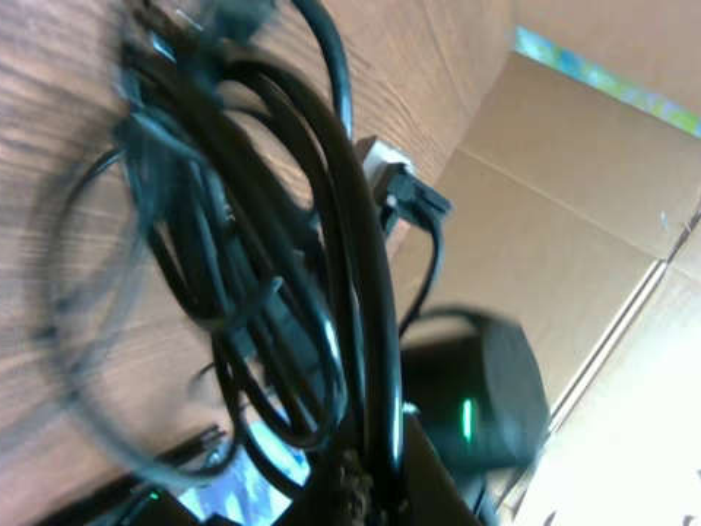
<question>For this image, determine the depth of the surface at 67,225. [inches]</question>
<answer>11.1in.</answer>
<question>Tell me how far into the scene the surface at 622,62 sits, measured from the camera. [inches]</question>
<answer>27.8in.</answer>
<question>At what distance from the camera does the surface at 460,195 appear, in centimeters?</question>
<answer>92.0cm.</answer>
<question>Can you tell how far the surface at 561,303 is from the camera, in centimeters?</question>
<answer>84.3cm.</answer>
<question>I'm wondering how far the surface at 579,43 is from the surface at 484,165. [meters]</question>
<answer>0.261m.</answer>
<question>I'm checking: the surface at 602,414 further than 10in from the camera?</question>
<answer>Yes.</answer>
